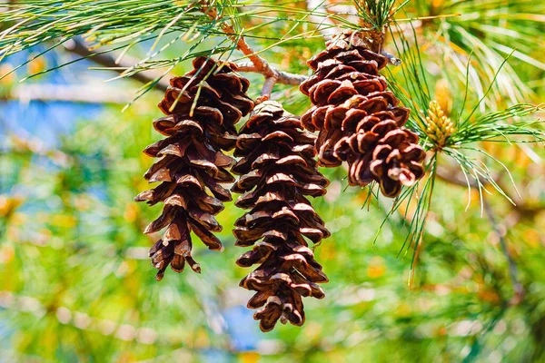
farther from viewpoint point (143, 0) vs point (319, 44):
point (319, 44)
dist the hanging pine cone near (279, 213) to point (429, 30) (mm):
312
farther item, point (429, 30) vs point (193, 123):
point (429, 30)
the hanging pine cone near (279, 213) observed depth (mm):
556
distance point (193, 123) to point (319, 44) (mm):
232
